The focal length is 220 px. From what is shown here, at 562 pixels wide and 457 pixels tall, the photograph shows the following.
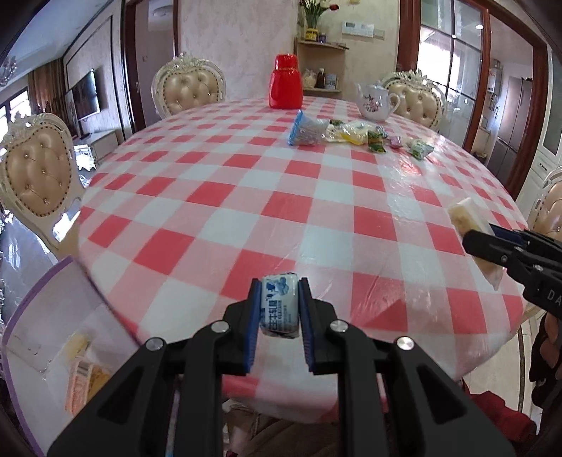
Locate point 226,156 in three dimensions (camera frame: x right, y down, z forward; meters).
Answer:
(-0.104, -0.140, 0.399)

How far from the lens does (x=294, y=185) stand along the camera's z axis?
31.7 centimetres

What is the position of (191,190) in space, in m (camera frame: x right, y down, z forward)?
(-0.134, -0.058, 0.305)

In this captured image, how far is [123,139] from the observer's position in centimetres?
220.7

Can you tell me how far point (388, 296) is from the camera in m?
0.178

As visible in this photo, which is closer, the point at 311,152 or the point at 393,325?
the point at 393,325

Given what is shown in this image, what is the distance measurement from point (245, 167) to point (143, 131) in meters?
0.588

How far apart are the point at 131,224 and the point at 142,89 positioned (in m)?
2.774

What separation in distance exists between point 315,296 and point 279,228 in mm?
94

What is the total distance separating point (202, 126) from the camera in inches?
23.09

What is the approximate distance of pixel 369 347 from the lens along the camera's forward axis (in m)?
0.062

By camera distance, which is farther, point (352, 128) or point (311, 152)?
point (352, 128)

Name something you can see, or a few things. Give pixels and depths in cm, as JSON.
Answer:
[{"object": "floral teapot", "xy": [376, 100], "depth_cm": 66.3}, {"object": "small blue-and-white wrapped candy", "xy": [279, 305], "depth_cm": 11.0}]

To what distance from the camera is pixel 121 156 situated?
1.469 feet

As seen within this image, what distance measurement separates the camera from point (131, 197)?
0.293m

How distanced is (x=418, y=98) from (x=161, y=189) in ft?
5.442

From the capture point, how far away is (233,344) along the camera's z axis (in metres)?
0.070

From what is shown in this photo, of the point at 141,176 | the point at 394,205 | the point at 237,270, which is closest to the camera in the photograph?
the point at 237,270
